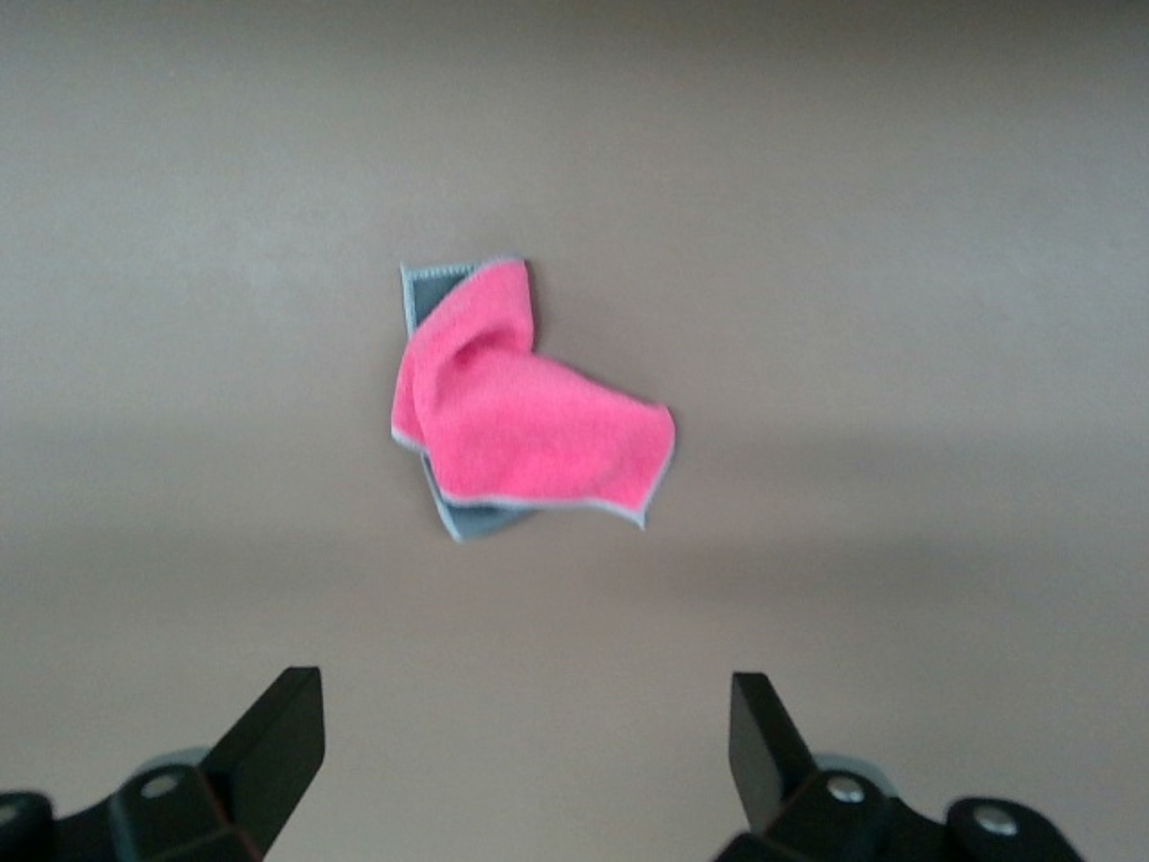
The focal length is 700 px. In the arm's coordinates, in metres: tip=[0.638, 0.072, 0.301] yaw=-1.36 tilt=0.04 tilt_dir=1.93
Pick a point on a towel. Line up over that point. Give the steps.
Towel: pixel (516, 435)
Spot straight below the gripper: (575, 472)
Offset right in the picture ~ -0.035 m
Offset up in the picture ~ 0.026 m
Picture right, in the arm's axes = (cos(yaw), sin(yaw)) = (cos(-1.36), sin(-1.36)) = (0.209, -0.978)
Picture up, in the arm's axes = (-sin(yaw), cos(yaw)) = (0.978, 0.209)
Move = offset right * picture right + offset up * picture up = -0.035 * (0.209, -0.978) + 0.026 * (0.978, 0.209) = (0.018, 0.040) m
Goal = tip + move = (0.638, 0.072) + (0.018, 0.040) = (0.656, 0.112) m
Distance to move = sqrt(0.018**2 + 0.040**2) = 0.044 m
Lined up before the move (within 0.02 m)? 0.044 >= 0.02, so no
